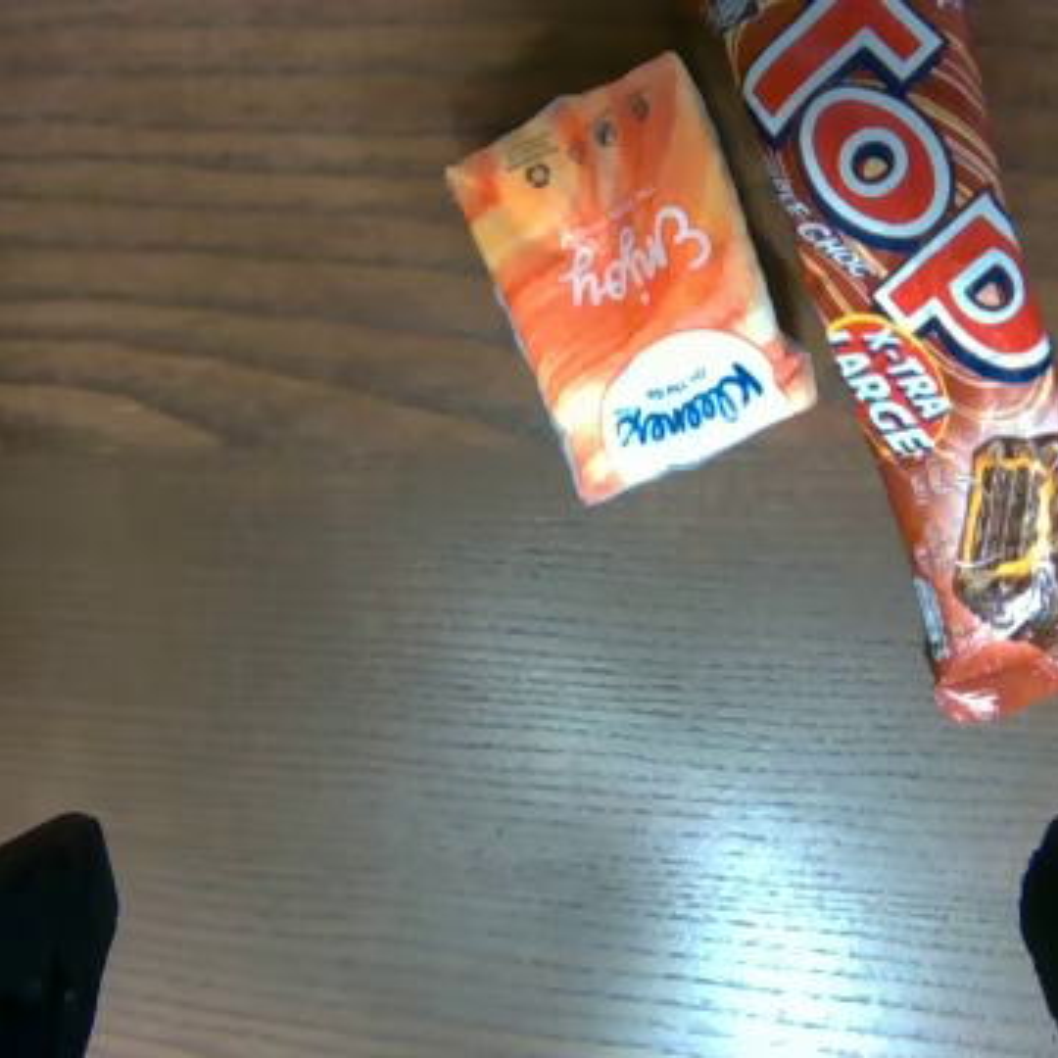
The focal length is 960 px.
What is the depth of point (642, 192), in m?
0.180
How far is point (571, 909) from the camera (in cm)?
24.4
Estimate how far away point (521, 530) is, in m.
0.227
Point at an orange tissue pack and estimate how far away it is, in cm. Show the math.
Location: (601, 207)
Endpoints: (559, 101), (706, 457)
Apparent span = √((706 − 559)² + (457 − 101)²) = 385 px
Physical span ≈ 7.5 cm
Depth = focal length × physical span ÷ apparent span = 960 × 7.5 ÷ 385 = 18.7 cm
